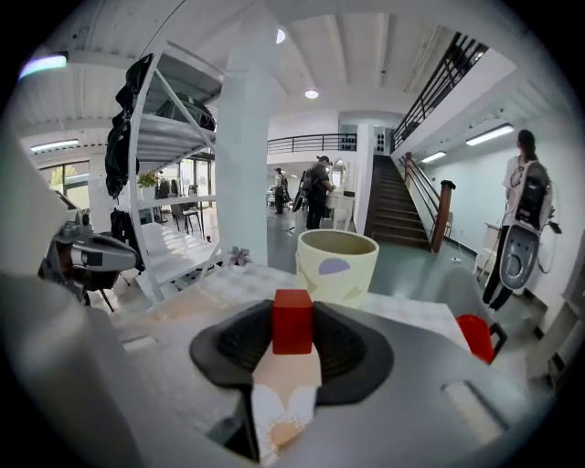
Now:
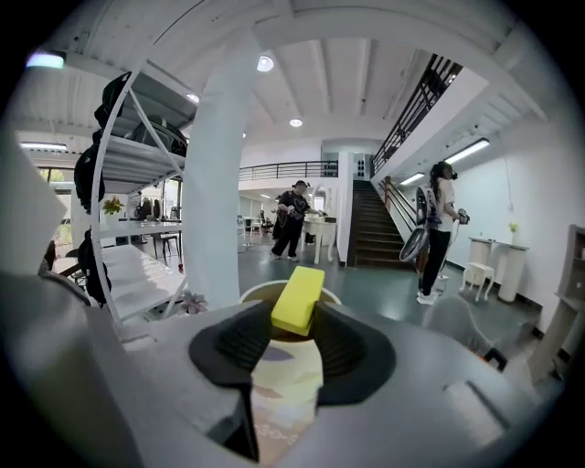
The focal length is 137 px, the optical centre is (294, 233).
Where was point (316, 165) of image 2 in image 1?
[333, 138]
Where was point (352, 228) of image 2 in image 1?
[370, 203]
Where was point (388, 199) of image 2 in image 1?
[407, 176]
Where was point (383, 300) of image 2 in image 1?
[397, 276]
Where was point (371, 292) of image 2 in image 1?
[386, 265]
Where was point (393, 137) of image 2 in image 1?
[415, 112]
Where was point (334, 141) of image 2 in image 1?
[351, 113]
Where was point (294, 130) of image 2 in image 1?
[310, 102]
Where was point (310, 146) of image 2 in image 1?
[327, 118]
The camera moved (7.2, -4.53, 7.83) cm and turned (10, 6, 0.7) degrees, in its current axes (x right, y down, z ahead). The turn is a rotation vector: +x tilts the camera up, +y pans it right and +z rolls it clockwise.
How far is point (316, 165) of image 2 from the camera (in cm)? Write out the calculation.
In image 1: (333, 138)
Lens distortion: too large to triangulate
Estimated depth ≈ 552.5 cm
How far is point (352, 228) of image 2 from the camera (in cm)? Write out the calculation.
In image 1: (370, 203)
Lens distortion: too large to triangulate
Estimated depth ≈ 224.3 cm
